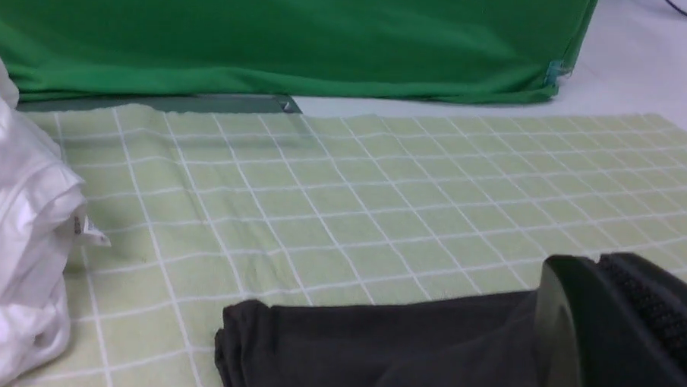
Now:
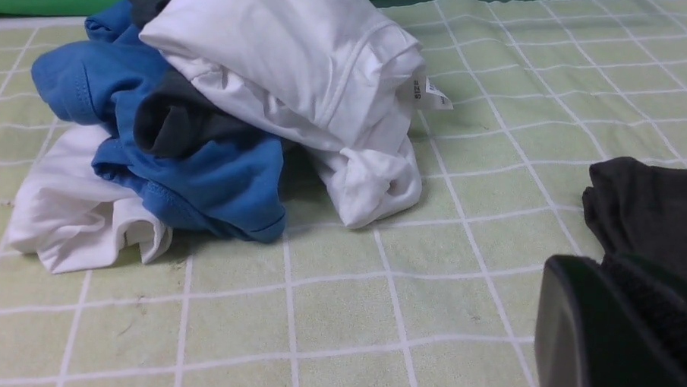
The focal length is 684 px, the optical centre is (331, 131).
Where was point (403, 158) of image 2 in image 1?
[52, 307]
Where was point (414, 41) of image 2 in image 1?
[75, 181]
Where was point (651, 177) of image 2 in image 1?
[271, 317]
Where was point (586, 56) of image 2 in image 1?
[244, 178]
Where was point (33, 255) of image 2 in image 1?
out of view
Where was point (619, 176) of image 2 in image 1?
[244, 320]
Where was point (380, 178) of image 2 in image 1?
[24, 336]
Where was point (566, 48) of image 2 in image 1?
[228, 168]
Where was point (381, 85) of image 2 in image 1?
[33, 236]
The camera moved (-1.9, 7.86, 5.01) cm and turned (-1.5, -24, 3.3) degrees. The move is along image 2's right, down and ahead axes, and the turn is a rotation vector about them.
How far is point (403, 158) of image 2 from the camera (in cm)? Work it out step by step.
Same point in image 1: (52, 307)
Lens distortion: small
With the camera's turn undone = (52, 307) rotated by (1.5, 24, -3.3) degrees = (362, 283)
Disparity in y = 283 − 158 = 125 px
Pixels from centre = 283 − 131 = 152 px
Depth = (focal length × move down − pixels from centre × move ahead) ÷ disparity = (684 × 7.86 − 152 × 5.01) ÷ 125 = (5376.24 − 761.52) ÷ 125 = 4614.72 ÷ 125 = 36.9 cm
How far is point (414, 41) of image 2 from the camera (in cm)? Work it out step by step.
Same point in image 1: (75, 181)
Lens distortion: small
With the camera's turn undone = (75, 181) rotated by (1.5, 24, -3.3) degrees = (375, 166)
Disparity in y = 166 − 41 = 125 px
Pixels from centre = 166 − 131 = 35 px
Depth = (focal length × move down − pixels from centre × move ahead) ÷ disparity = (684 × 7.86 − 35 × 5.01) ÷ 125 = (5376.24 − 175.35) ÷ 125 = 5200.89 ÷ 125 = 41.6 cm
